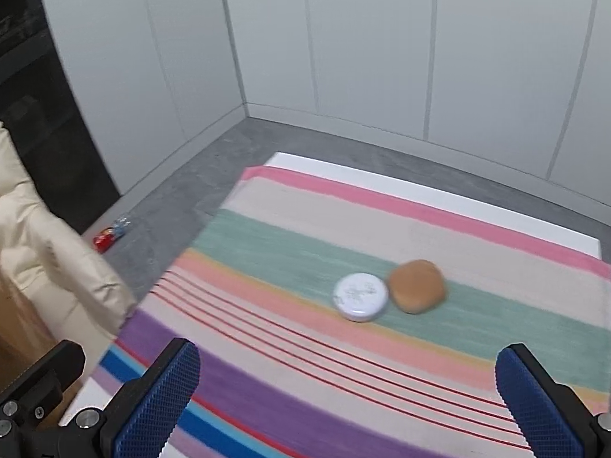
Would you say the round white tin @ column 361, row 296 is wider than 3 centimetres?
Yep.

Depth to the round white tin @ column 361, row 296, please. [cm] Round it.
The round white tin @ column 361, row 296 sits about 38 centimetres away.

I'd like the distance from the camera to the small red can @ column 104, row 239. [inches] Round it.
The small red can @ column 104, row 239 sits about 43 inches away.

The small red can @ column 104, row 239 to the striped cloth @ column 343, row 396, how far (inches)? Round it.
Around 46 inches.

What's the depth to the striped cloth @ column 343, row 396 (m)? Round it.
Depth: 0.32 metres.

